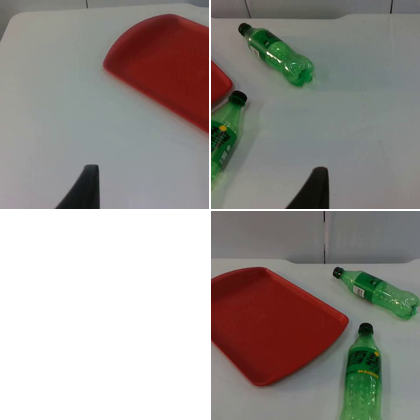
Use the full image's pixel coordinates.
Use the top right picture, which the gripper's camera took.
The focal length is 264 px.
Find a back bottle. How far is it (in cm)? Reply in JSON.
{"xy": [276, 54], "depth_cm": 54.2}
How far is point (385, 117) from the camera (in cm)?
49.6
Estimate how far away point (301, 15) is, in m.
0.753
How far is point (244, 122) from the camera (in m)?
0.498
